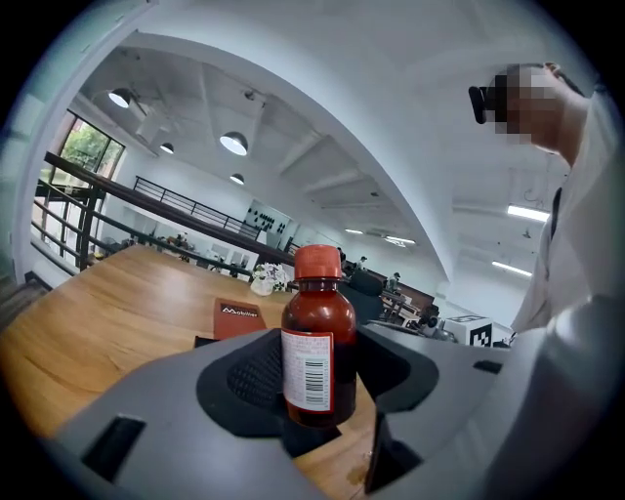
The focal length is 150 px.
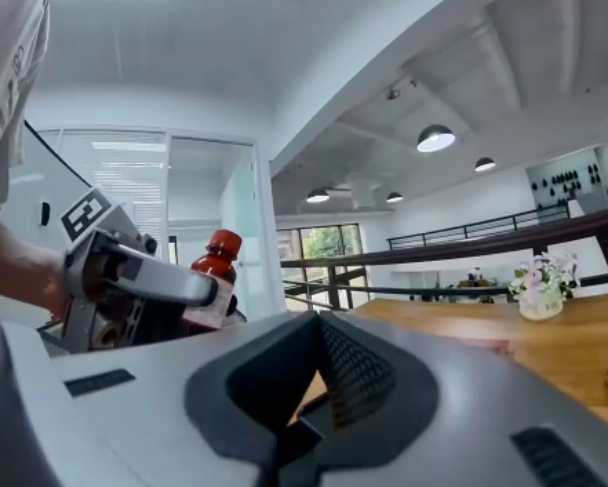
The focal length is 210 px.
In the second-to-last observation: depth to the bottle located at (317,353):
0.07 m
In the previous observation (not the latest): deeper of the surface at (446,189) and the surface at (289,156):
The surface at (289,156)
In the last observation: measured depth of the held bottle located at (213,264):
0.19 m
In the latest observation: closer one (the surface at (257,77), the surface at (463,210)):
The surface at (257,77)
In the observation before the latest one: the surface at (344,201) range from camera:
5.52 m
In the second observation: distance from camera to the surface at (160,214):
1.70 m
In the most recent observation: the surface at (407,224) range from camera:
6.52 m
